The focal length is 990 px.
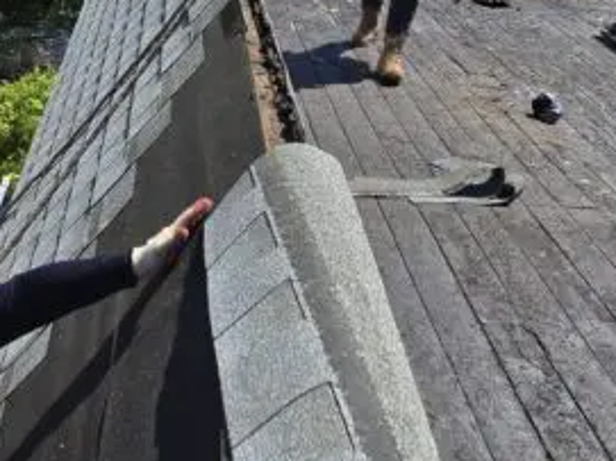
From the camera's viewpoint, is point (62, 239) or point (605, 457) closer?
point (605, 457)

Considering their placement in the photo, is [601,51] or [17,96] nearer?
[601,51]

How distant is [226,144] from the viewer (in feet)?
9.70

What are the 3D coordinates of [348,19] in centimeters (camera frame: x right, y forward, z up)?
(29, 715, 156)

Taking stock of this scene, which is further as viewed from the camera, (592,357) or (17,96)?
(17,96)

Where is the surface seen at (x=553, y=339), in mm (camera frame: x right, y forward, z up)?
(835, 3468, -365)

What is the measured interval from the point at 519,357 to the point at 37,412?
5.09ft

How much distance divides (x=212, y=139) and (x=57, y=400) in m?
0.91

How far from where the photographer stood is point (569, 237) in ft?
13.9

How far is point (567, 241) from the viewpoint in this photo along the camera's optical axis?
421cm

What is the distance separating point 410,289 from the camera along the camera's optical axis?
12.0ft

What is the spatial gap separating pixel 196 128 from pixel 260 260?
3.93 ft

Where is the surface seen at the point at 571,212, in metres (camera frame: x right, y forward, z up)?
(1.18, 4.50, 0.09)

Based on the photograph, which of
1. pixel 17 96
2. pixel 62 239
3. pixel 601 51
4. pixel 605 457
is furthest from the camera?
pixel 17 96

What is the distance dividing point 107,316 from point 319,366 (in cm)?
128

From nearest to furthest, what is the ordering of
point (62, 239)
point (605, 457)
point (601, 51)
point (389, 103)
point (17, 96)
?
1. point (605, 457)
2. point (62, 239)
3. point (389, 103)
4. point (601, 51)
5. point (17, 96)

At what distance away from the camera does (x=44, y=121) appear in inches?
292

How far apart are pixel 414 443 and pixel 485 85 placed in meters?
4.73

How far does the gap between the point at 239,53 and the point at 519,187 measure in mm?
1660

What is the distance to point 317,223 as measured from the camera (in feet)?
7.23

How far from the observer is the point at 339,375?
172 cm

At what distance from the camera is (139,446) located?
2.21 metres

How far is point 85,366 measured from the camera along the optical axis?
279cm
